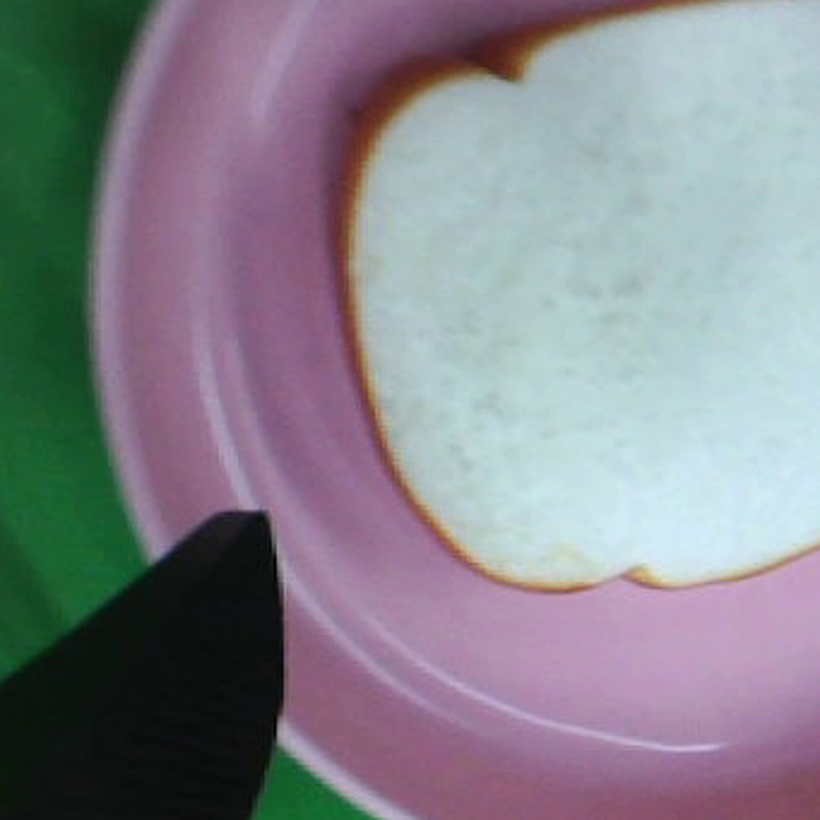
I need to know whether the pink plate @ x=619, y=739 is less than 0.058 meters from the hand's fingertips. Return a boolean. False
